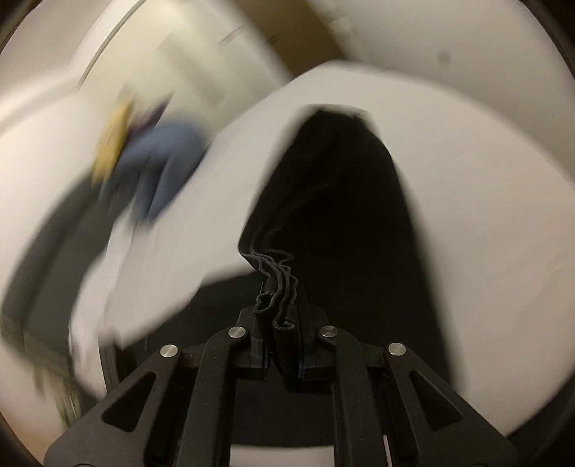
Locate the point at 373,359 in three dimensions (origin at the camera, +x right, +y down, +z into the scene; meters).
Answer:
(0.030, 0.044, 0.064)

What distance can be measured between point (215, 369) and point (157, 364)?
21 millimetres

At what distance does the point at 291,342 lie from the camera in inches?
2.85

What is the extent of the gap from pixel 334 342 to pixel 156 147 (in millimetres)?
886

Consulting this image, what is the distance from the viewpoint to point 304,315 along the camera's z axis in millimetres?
83

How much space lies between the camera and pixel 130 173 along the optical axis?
70.7cm

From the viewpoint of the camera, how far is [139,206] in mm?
748

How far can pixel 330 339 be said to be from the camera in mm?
71

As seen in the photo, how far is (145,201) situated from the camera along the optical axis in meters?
0.74

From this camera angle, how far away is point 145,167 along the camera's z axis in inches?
27.71

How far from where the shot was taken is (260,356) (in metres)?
0.07

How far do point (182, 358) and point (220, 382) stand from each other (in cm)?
2.0

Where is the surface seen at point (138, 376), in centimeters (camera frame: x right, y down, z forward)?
(-4.8, 4.6, 4.7)

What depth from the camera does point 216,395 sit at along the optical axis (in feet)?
0.15

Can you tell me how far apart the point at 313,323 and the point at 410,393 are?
0.154 feet

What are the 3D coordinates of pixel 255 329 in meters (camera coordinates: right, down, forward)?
(-0.013, 0.037, 0.078)

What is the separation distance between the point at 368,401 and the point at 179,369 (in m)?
0.06
